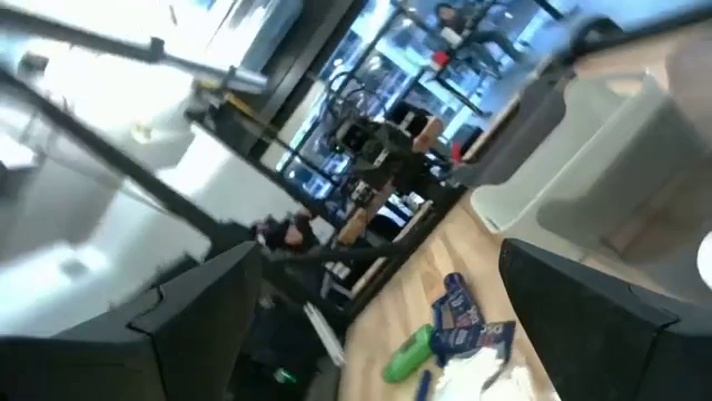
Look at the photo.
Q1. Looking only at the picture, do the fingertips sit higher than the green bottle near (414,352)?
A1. yes

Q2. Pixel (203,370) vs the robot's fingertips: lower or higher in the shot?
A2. lower

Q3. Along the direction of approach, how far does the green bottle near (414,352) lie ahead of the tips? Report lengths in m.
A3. 0.272 m

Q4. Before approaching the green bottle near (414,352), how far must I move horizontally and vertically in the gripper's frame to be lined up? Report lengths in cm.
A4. right 6.7 cm; down 29.3 cm

